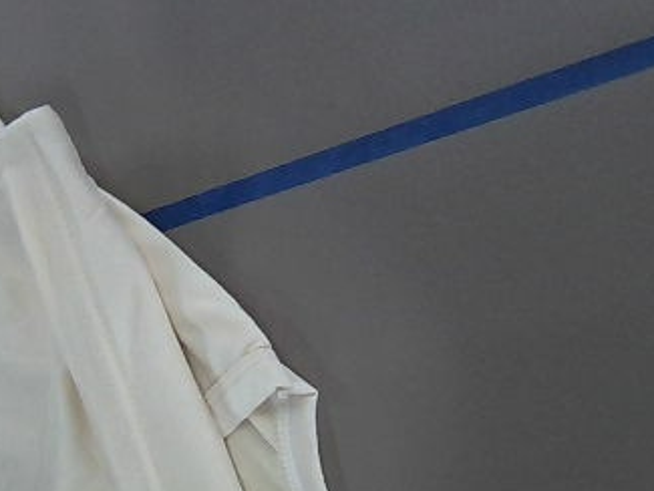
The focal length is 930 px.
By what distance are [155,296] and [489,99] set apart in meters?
0.143

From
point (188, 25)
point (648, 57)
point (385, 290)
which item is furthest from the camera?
point (188, 25)

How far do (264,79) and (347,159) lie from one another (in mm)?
46

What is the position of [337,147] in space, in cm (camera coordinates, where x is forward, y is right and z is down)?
(35.1, 0.4, -3.7)

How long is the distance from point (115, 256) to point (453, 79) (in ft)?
0.466

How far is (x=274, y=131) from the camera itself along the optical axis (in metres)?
0.359

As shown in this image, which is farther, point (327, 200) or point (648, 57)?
point (327, 200)

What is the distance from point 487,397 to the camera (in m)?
0.331

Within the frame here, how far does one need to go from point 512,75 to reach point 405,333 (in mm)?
100

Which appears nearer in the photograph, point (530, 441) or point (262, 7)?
point (530, 441)

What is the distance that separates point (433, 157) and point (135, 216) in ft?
0.387

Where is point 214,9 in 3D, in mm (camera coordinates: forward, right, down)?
(369, -45, -93)

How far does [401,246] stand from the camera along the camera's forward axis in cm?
34.2

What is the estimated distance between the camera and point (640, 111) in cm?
31.8

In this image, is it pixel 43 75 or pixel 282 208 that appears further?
pixel 43 75

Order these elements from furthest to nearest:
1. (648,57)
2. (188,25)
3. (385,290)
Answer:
(188,25), (385,290), (648,57)

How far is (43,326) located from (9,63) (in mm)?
118

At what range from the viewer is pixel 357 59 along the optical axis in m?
0.350

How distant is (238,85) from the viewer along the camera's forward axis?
36.5 centimetres

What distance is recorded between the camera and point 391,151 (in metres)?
0.345

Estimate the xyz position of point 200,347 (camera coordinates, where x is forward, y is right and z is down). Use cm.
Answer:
(34.9, -4.8, 3.8)

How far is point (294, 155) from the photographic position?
0.357m

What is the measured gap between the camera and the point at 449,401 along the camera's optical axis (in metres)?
0.335
